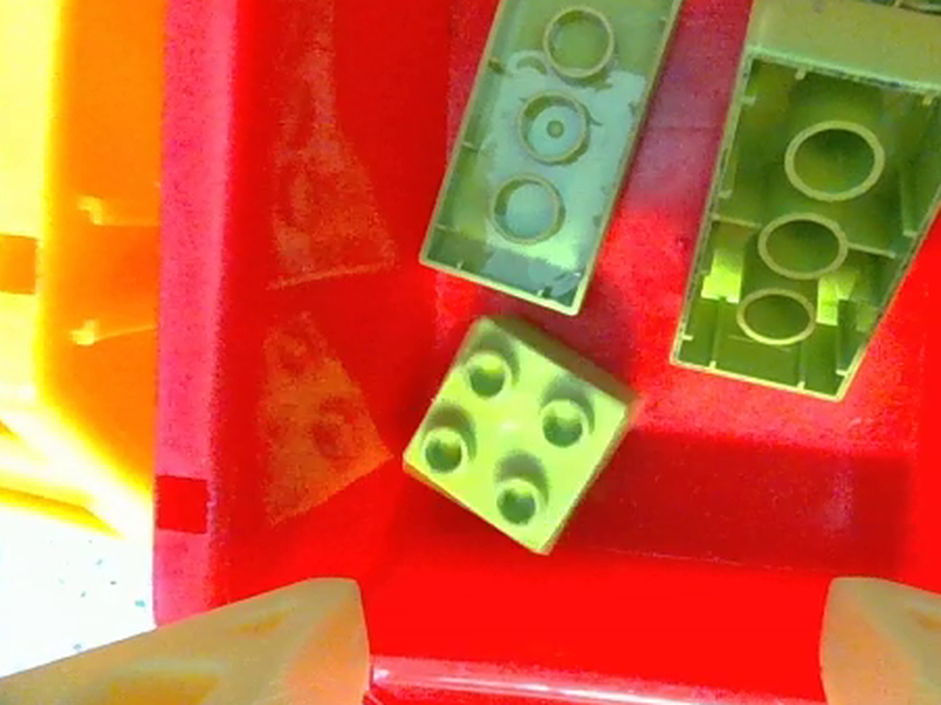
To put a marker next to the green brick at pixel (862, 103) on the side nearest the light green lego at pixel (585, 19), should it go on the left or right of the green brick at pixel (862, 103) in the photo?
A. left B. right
A
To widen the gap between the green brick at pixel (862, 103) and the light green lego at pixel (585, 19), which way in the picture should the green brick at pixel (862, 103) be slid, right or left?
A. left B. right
B
